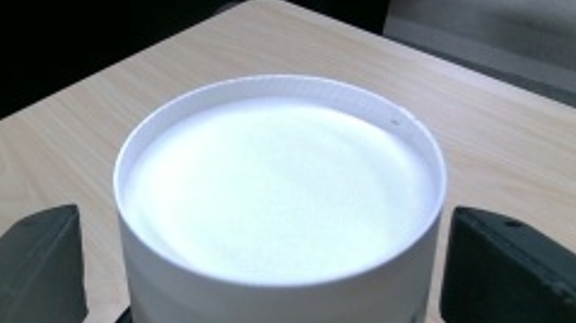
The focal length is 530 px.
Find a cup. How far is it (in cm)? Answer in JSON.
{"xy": [283, 174], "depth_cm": 8.9}
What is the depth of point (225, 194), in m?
0.09
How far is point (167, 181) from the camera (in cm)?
9.0
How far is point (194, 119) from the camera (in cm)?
10.2
